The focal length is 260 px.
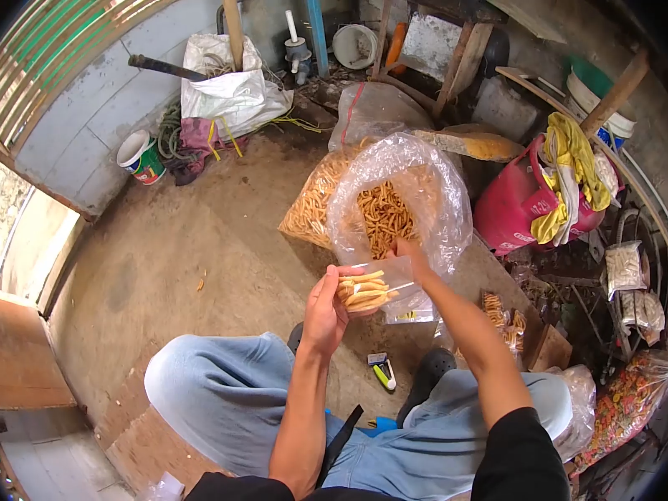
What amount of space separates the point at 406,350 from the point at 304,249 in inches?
16.98

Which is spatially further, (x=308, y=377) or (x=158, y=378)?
(x=308, y=377)

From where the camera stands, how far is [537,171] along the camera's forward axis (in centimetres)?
40.0

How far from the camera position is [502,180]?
21.75 inches

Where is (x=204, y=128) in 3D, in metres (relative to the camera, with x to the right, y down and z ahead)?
(-0.453, -0.442, 0.753)

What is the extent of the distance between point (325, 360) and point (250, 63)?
946 mm

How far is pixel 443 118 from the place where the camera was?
94.8 centimetres

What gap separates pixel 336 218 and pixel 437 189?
0.284 m

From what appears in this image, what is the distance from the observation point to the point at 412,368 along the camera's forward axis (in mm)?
665

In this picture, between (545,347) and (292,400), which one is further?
(545,347)

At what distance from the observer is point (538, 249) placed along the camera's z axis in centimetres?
79.9

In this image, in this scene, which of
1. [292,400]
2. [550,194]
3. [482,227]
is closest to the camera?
[292,400]

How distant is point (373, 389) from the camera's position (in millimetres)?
657

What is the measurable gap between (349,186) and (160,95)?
3.345 ft

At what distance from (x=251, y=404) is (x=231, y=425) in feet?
0.142

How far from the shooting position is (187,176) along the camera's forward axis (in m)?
0.860

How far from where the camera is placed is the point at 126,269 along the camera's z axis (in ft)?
2.539

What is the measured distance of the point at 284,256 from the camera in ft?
2.525

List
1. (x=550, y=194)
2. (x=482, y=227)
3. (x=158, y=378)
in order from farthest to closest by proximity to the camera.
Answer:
(x=482, y=227) > (x=550, y=194) > (x=158, y=378)

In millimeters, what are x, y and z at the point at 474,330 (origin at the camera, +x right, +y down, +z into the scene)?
(209, 115, 323)

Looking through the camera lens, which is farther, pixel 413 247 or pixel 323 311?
pixel 413 247

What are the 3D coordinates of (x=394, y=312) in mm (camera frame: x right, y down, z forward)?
(143, 143, 579)

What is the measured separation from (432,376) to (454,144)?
0.617 metres
